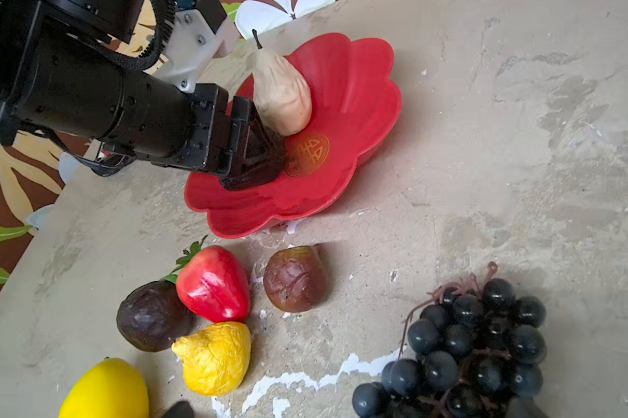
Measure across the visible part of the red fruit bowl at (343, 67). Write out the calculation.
True size ≈ 24.3 cm
Edges: (221, 238), (383, 41)
Size in pixels = √((383 - 221)² + (238 - 41)²) = 255 px
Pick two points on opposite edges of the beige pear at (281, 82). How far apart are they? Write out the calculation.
True size ≈ 5.6 cm
Edges: (254, 83), (306, 82)
Size in pixels = √((306 - 254)² + (83 - 82)²) = 52 px
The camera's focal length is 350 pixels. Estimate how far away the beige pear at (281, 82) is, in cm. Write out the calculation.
Distance = focal length × true size / size in pixels = 350 × 5.6 / 52 = 37.7 cm
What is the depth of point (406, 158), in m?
0.335
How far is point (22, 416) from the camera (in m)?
0.395
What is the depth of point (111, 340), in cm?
39.3
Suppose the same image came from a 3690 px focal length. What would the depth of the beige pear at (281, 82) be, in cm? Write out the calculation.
Distance = focal length × true size / size in pixels = 3690 × 5.6 / 52 = 397.4 cm
